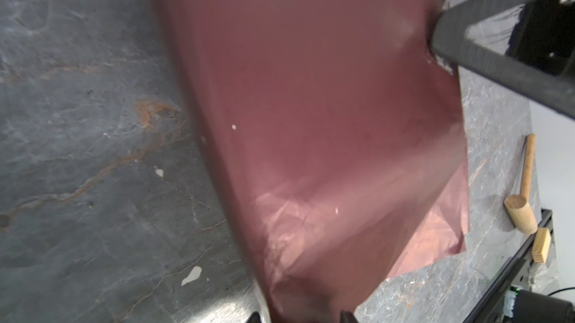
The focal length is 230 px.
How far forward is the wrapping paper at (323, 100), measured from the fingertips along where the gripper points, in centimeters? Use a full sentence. The forward offset of the wrapping paper at (323, 100) from the gripper's fingertips along the gripper's axis is 3.7 cm.
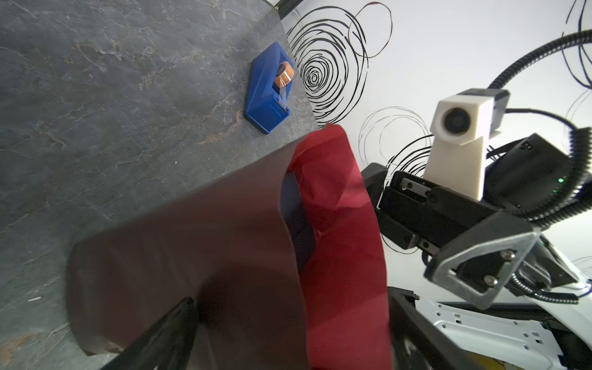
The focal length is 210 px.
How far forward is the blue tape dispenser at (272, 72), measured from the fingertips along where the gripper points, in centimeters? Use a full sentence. The forward offset of the blue tape dispenser at (272, 72) from the gripper's fingertips along the gripper's axis is 35.9 cm.
